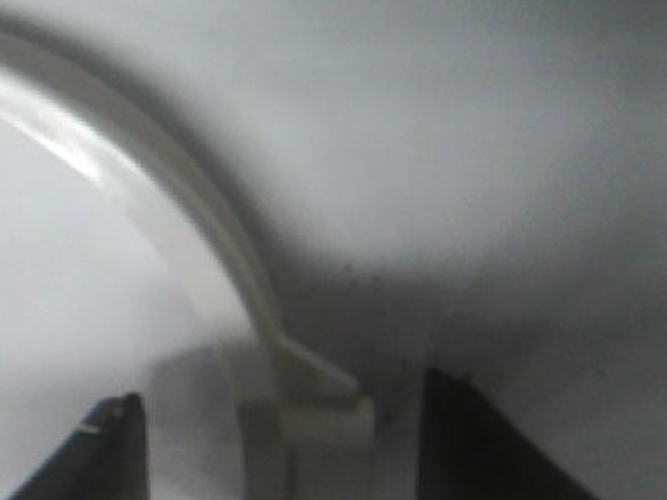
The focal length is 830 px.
the spot at [617, 309] depth:
13.0 cm
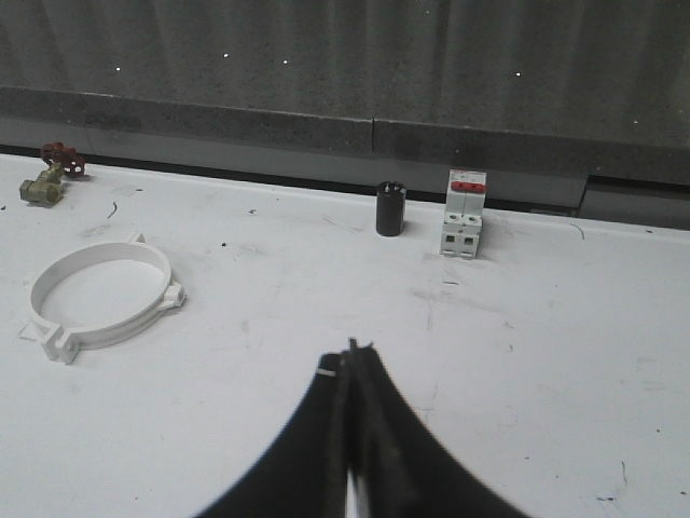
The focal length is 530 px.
the spot at [308, 349] depth:
43.9 cm
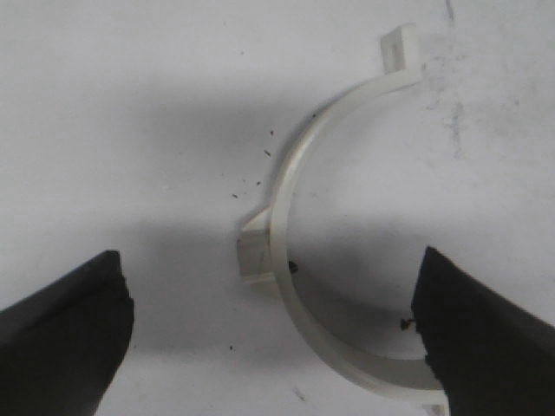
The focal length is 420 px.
the spot at [345, 90] depth:
16.2 cm
